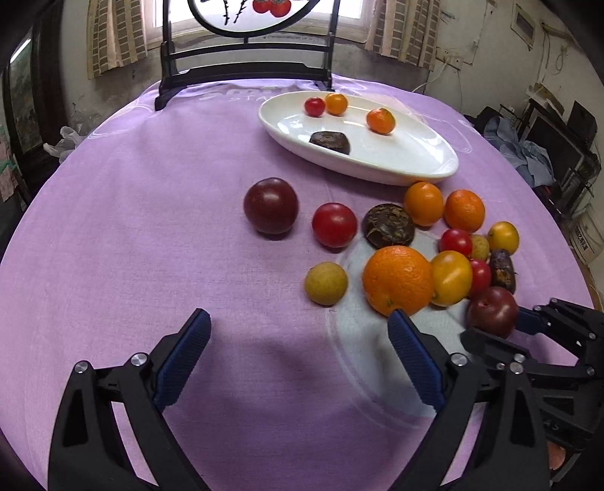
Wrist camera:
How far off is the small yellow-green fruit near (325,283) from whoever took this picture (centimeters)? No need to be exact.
It's about 13 cm away.

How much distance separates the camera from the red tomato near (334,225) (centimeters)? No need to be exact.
Estimated at 15 cm.

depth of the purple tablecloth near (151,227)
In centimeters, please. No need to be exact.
16 cm, roughly.

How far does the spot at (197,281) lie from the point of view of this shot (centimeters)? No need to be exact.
It's roughly 14 cm from the lens.

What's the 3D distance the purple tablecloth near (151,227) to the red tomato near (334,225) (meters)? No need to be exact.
0.14 m

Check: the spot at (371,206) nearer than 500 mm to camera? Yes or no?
yes

